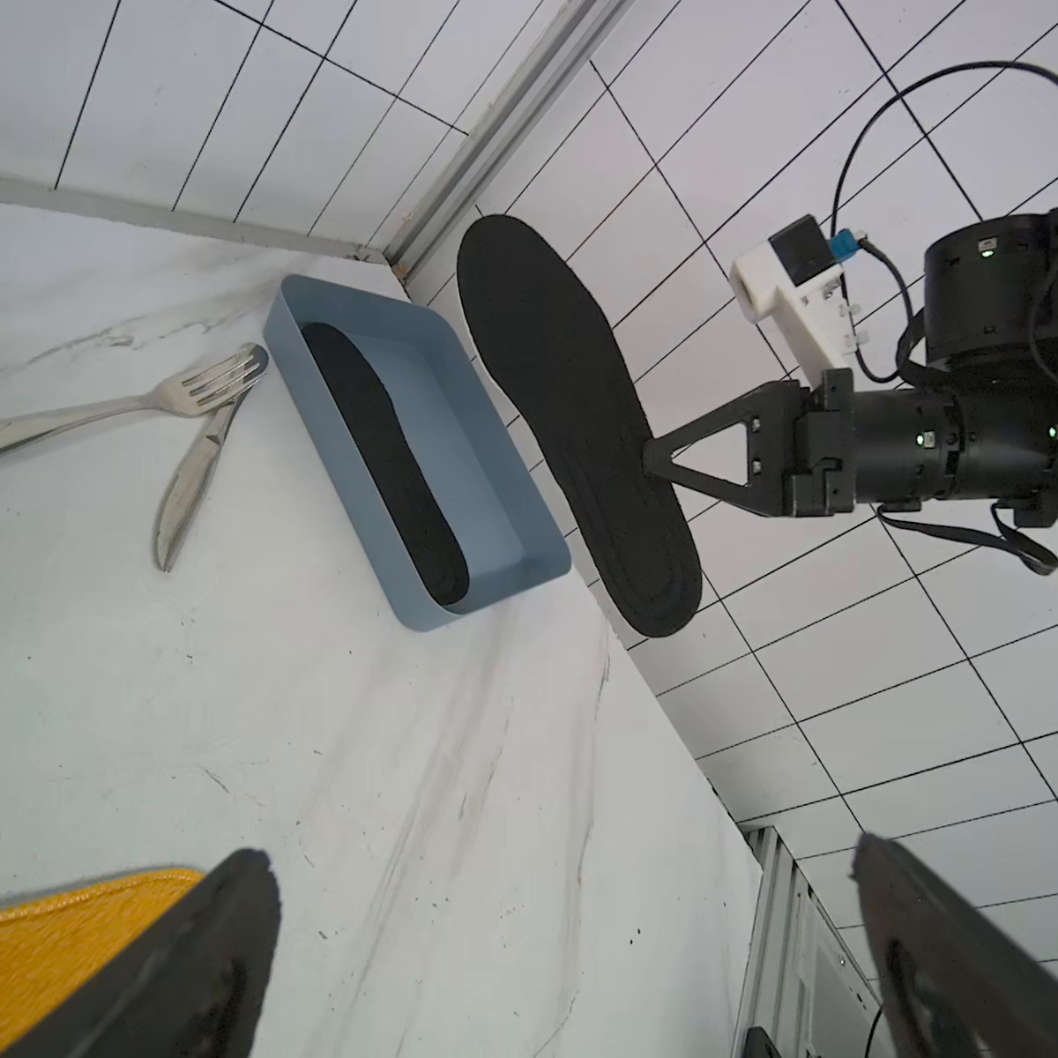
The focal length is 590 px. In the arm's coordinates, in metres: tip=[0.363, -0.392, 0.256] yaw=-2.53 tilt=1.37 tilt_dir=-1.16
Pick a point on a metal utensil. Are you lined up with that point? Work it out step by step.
Metal utensil: pixel (195, 391)
Where the gripper would land, going straight down: (72, 1054)
Gap right in the image ≈ -0.090 m, after correcting for the viewing angle (in raw pixels, the point is right of the landing spot)
Gap up in the image ≈ 0.291 m
Image right, in the arm's axes = (cos(yaw), sin(yaw)) = (cos(-2.53), sin(-2.53)) = (-0.819, -0.574)
Image up, in the arm's axes = (-sin(yaw), cos(yaw)) = (0.574, -0.819)
Move = gap right × image right + gap up × image up = -0.090 × (-0.819, -0.574) + 0.291 × (0.574, -0.819) = (0.241, -0.187) m
New position = tip + move = (0.363, -0.392) + (0.241, -0.187) = (0.604, -0.579) m
Length of the move = √(0.241² + (-0.187)²) = 0.305 m
Lined up (within 0.02 m)? 0.305 ≥ 0.02, so no
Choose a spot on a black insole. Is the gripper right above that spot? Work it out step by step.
Black insole: pixel (541, 332)
Where the gripper would land, going straight down: (72, 1054)
Gap right in the image ≈ 0.022 m
Gap up in the image ≈ 0.246 m
Image right, in the arm's axes = (cos(yaw), sin(yaw)) = (cos(-2.53), sin(-2.53)) = (-0.819, -0.574)
Image up, in the arm's axes = (-sin(yaw), cos(yaw)) = (0.574, -0.819)
Move = gap right × image right + gap up × image up = 0.022 × (-0.819, -0.574) + 0.246 × (0.574, -0.819) = (0.123, -0.214) m
New position = tip + move = (0.363, -0.392) + (0.123, -0.214) = (0.486, -0.606) m
Length of the move = √(0.123² + (-0.214)²) = 0.247 m
Lined up (within 0.02 m)? 0.247 ≥ 0.02, so no
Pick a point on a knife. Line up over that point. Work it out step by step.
Knife: pixel (189, 482)
Where the gripper would land, going straight down: (72, 1054)
Gap right in the image ≈ -0.065 m, after correcting for the viewing angle (in raw pixels, the point is right of the landing spot)
Gap up in the image ≈ 0.233 m
Image right, in the arm's axes = (cos(yaw), sin(yaw)) = (cos(-2.53), sin(-2.53)) = (-0.819, -0.574)
Image up, in the arm's axes = (-sin(yaw), cos(yaw)) = (0.574, -0.819)
Move = gap right × image right + gap up × image up = -0.065 × (-0.819, -0.574) + 0.233 × (0.574, -0.819) = (0.187, -0.154) m
New position = tip + move = (0.363, -0.392) + (0.187, -0.154) = (0.550, -0.546) m
Length of the move = √(0.187² + (-0.154)²) = 0.242 m
Lined up already (within 0.02 m)? 0.242 ≥ 0.02, so no
